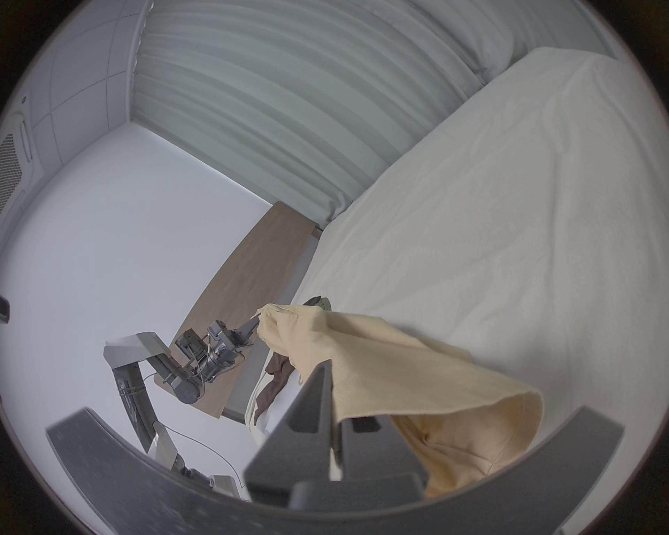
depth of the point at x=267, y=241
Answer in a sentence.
Seen from the camera, the point at x=267, y=241 lies at a depth of 1230mm.

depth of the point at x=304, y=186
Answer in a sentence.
Seen from the camera, the point at x=304, y=186 lies at a depth of 1275mm.

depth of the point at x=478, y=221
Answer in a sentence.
Seen from the camera, the point at x=478, y=221 lies at a depth of 271mm.

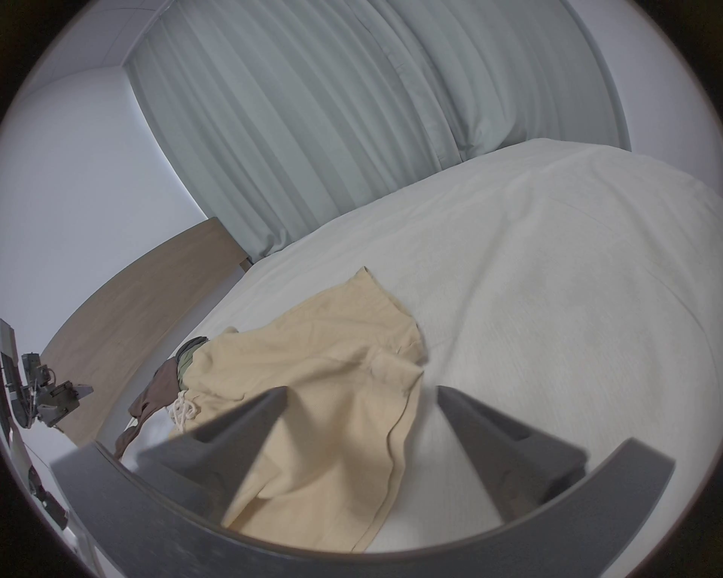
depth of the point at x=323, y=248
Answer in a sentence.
Seen from the camera, the point at x=323, y=248 lies at a depth of 644mm.

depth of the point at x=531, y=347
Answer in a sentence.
Seen from the camera, the point at x=531, y=347 lies at a depth of 103mm.

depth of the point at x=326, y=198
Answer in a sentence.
Seen from the camera, the point at x=326, y=198 lies at a depth of 1068mm.

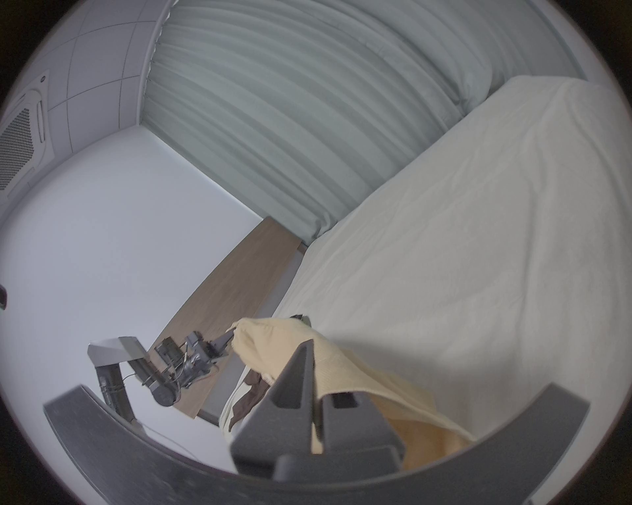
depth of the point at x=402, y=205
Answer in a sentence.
Seen from the camera, the point at x=402, y=205 lies at a depth of 612mm.

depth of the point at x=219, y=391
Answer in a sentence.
Seen from the camera, the point at x=219, y=391 lies at a depth of 679mm.

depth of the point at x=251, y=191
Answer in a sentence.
Seen from the camera, the point at x=251, y=191 lies at a depth of 1348mm.

